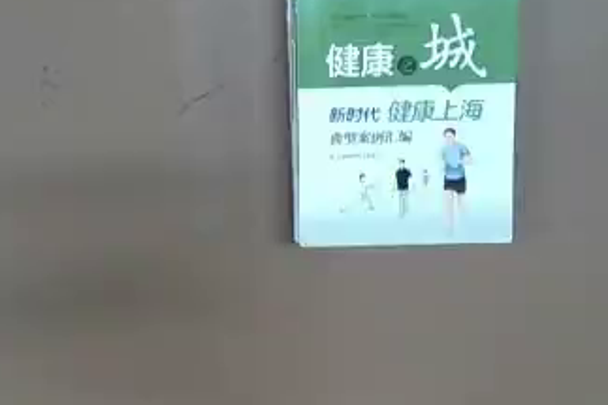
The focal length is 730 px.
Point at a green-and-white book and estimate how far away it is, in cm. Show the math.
Position in the image: (405, 91)
Edge pixels: (290, 91), (516, 91)
Span in the image = 516 - 290 = 226 px
True span ~ 17.8 cm
Depth = focal length * true span / span in the image = 730 * 17.8 / 226 = 57.5 cm
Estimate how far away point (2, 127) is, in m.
0.611
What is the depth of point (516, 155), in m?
0.622
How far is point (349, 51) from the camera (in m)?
0.565
